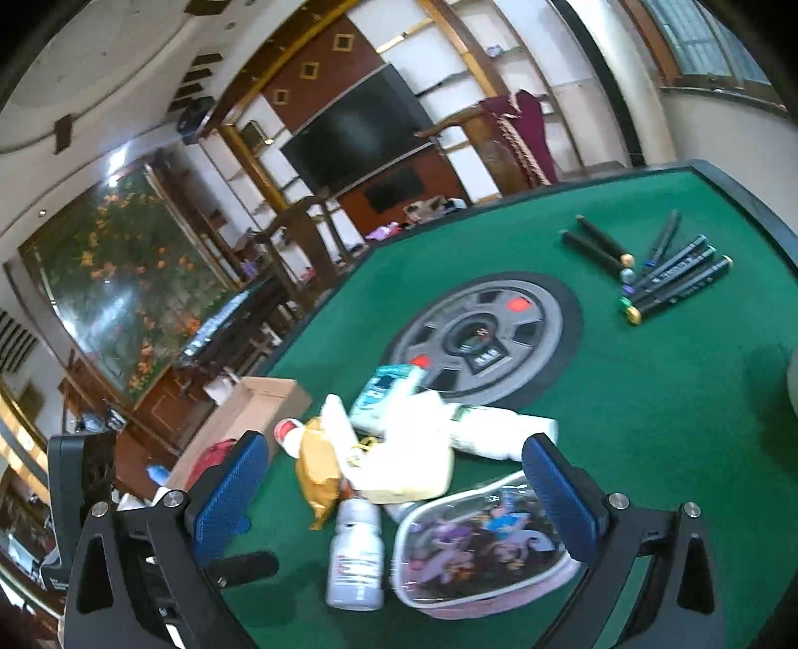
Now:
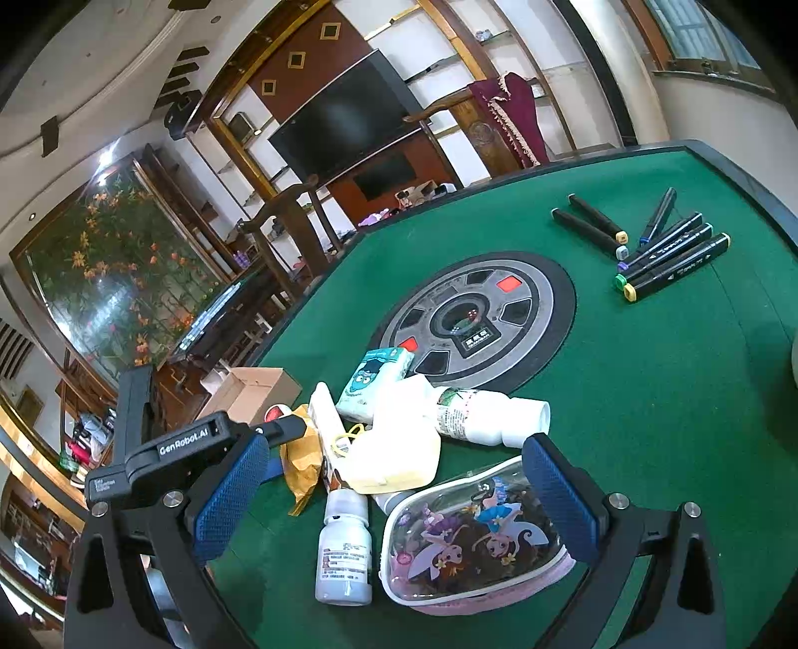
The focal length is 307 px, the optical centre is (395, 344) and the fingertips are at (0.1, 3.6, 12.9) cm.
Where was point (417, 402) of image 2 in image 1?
[429, 417]
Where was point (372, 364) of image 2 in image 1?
[384, 379]
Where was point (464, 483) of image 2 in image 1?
[473, 494]
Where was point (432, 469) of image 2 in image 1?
[443, 481]
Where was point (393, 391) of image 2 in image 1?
[405, 405]
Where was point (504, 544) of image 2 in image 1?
[512, 551]
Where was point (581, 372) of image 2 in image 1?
[587, 391]
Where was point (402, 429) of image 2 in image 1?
[415, 442]
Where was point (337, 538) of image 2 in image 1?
[350, 545]
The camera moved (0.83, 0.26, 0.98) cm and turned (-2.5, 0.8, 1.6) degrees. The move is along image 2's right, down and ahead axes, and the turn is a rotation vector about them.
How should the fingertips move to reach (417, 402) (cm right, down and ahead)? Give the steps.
Same point in image 1: (429, 417)
Lens distortion: small
With the camera's turn undone = (429, 417) rotated by (2.5, -0.8, -1.6) degrees = (426, 402)
Disparity in x = 426 - 417 = 9 px, too small to triangulate
Depth by eye ≈ 22.0 cm
Right of the camera = (x - centre x) * depth / focal length = (417 - 395) * 22.0 / 307 = 1.6 cm
Down from the camera = (y - centre y) * depth / focal length = (402 - 344) * 22.0 / 307 = 4.2 cm
Offset = (right, down, depth) - fingertips = (1.6, 4.2, 22.0) - (0.1, 3.6, 12.9) = (1.5, 0.6, 9.1) cm
Would closing now pinch that exact spot? no
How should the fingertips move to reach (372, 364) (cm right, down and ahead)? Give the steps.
Same point in image 1: (384, 379)
Lens distortion: too large to triangulate
Depth by eye ≈ 29.5 cm
Right of the camera = (x - centre x) * depth / focal length = (372 - 395) * 29.5 / 307 = -2.2 cm
Down from the camera = (y - centre y) * depth / focal length = (364 - 344) * 29.5 / 307 = 1.9 cm
Offset = (right, down, depth) - fingertips = (-2.2, 1.9, 29.5) - (0.1, 3.6, 12.9) = (-2.3, -1.7, 16.6) cm
Would closing now pinch that exact spot? no
